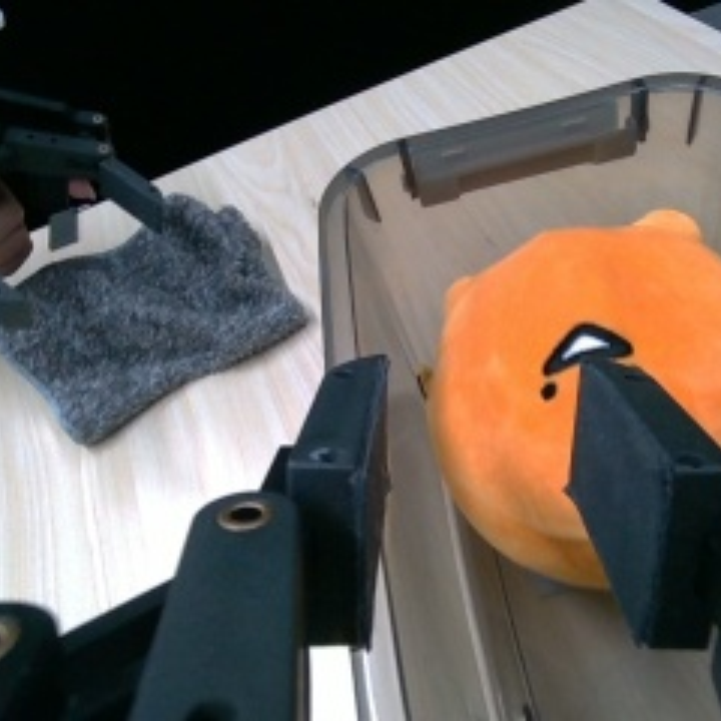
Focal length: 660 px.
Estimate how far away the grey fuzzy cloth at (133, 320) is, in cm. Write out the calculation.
True size ~ 14.9 cm
Edges: (32, 378), (262, 247)
Apparent size = sqrt((262 - 32)**2 + (378 - 247)**2) = 265 px
Distance = focal length * true size / apparent size = 660 * 14.9 / 265 = 37.1 cm
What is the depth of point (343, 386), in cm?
9.4
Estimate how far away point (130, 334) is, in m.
0.361
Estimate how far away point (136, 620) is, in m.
0.065
